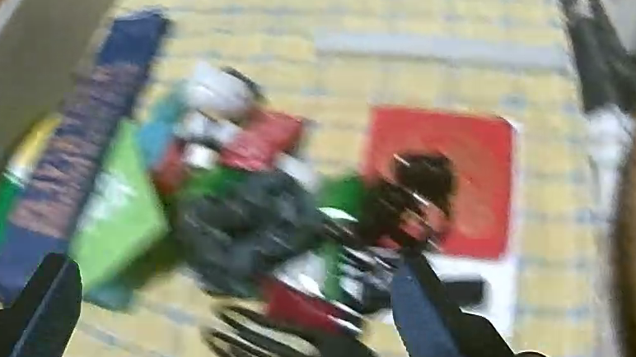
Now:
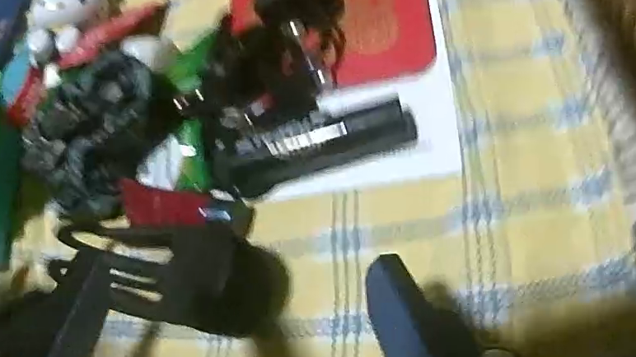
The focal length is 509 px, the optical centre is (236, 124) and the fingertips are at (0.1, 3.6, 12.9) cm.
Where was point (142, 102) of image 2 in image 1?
[307, 227]
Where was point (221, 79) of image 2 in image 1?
[368, 227]
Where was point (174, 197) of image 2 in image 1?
[312, 302]
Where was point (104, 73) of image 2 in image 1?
[273, 189]
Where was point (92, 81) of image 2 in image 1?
[262, 192]
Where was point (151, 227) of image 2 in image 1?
[296, 324]
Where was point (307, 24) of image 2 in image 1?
[432, 201]
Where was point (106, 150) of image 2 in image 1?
[270, 255]
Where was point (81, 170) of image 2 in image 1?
[249, 268]
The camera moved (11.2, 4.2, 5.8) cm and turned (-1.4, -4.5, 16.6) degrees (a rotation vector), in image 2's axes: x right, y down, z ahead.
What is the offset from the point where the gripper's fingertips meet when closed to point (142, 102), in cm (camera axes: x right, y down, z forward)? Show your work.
Same point in image 1: (307, 227)
Lens distortion: small
Without the rotation = (307, 227) rotated by (1.4, 4.5, -16.6) degrees = (373, 185)
Parallax in x = 373 - 142 = 231 px
Pixels from centre = 373 - 236 = 137 px
Depth = (focal length * move right - pixels from centre * move ahead) / parallax = (509 * 11.2 - 137 * 5.8) / 231 = (5700.8 - 794.6) / 231 = 4906.2 / 231 = 21.2 cm
Right of the camera = (x - centre x) * depth / focal length = (142 - 236) * 21.2 / 509 = -3.9 cm
Down from the camera = (y - centre y) * depth / focal length = (102 - 124) * 21.2 / 509 = -0.9 cm
From the fingertips = (right, down, depth) - fingertips = (-3.9, -0.9, 21.2) - (0.1, 3.6, 12.9) = (-4.0, -4.5, 8.3) cm
Would closing now pinch that exact spot? no
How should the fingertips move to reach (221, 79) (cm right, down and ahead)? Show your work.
Same point in image 1: (368, 227)
Lens distortion: small
Without the rotation = (368, 227) rotated by (1.4, 4.5, -16.6) degrees = (433, 168)
Parallax in x = 433 - 221 = 212 px
Pixels from centre = 433 - 236 = 197 px
Depth = (focal length * move right - pixels from centre * move ahead) / parallax = (509 * 11.2 - 197 * 5.8) / 212 = (5700.8 - 1142.6) / 212 = 4558.2 / 212 = 21.5 cm
Right of the camera = (x - centre x) * depth / focal length = (221 - 236) * 21.5 / 509 = -0.6 cm
Down from the camera = (y - centre y) * depth / focal length = (79 - 124) * 21.5 / 509 = -1.9 cm
From the fingertips = (right, down, depth) - fingertips = (-0.6, -1.9, 21.5) - (0.1, 3.6, 12.9) = (-0.7, -5.5, 8.6) cm
Would closing now pinch that exact spot? no
